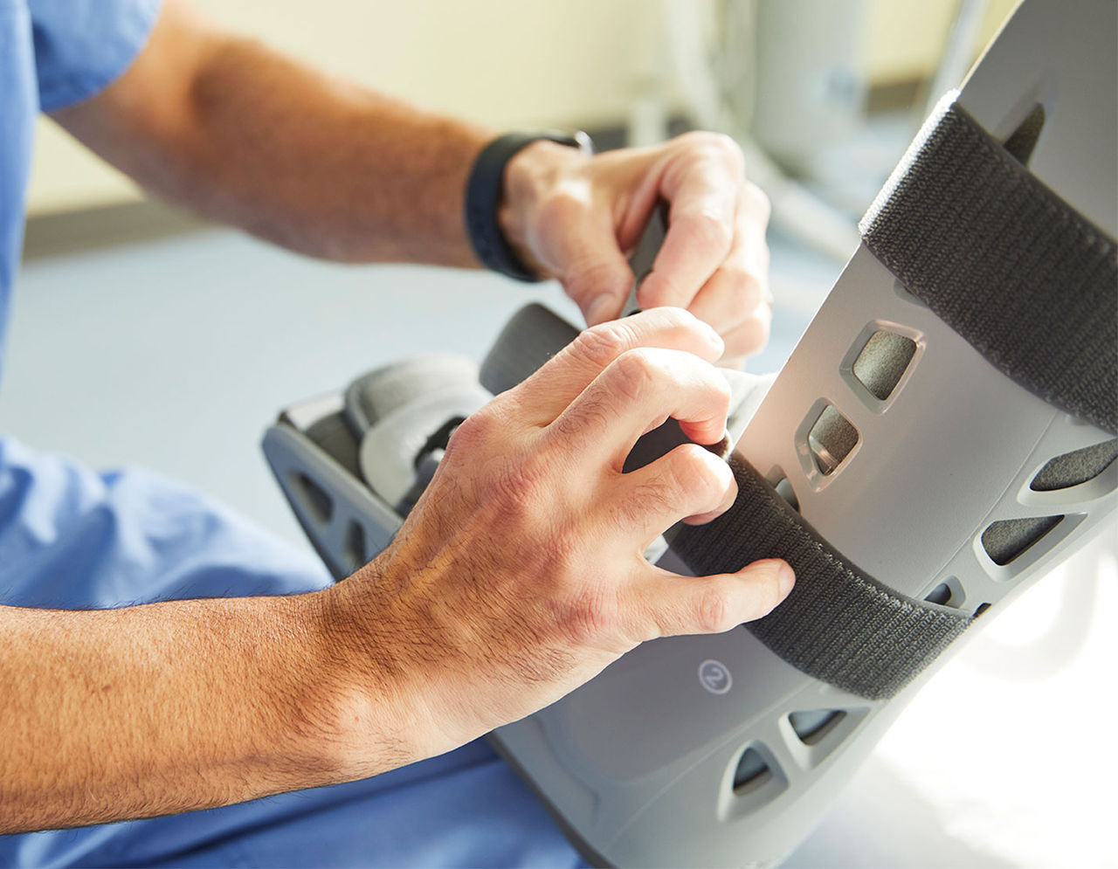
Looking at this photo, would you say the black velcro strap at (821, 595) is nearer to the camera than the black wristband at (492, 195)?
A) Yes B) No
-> A) Yes
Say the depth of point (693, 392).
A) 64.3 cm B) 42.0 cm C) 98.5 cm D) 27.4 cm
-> B) 42.0 cm
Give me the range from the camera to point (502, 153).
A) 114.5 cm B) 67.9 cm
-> B) 67.9 cm
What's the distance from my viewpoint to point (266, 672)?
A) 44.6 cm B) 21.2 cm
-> A) 44.6 cm
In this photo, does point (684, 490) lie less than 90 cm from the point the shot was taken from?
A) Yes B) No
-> A) Yes
